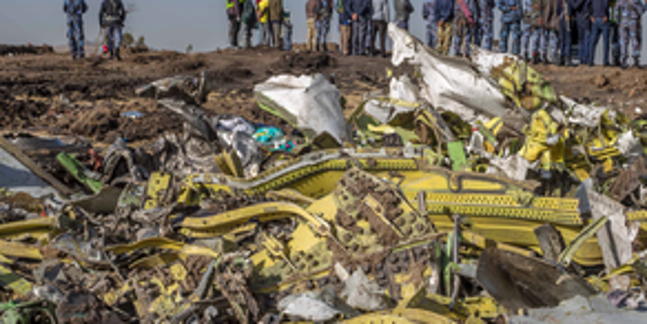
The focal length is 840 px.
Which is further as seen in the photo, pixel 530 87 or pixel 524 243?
pixel 530 87

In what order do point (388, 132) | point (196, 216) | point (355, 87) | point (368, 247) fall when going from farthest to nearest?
point (355, 87)
point (388, 132)
point (196, 216)
point (368, 247)

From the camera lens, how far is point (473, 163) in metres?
5.48

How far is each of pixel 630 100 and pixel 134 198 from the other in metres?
10.9

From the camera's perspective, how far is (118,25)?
62.3 ft

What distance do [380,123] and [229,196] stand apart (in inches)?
89.3

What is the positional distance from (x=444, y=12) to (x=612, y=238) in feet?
47.8

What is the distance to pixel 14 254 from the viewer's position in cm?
514

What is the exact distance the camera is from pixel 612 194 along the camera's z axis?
203 inches

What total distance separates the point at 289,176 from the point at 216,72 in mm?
11885

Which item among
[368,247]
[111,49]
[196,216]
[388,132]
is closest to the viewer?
[368,247]

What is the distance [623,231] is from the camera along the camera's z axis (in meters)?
4.03

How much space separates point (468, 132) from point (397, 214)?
268 cm

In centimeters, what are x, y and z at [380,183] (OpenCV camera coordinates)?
(29, 11, 427)

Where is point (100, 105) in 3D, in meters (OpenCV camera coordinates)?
(-3.22, -0.84, 12.92)

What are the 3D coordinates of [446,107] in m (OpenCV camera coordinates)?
(1.01, -0.44, 6.81)

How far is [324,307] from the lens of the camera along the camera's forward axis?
3.56 metres

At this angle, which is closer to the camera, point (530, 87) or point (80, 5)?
point (530, 87)

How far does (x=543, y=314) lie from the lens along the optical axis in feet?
10.8

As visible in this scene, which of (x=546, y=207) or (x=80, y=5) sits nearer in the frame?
(x=546, y=207)

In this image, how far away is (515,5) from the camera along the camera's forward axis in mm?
17837

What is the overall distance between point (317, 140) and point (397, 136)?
0.77 metres

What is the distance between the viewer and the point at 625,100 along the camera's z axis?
14286mm
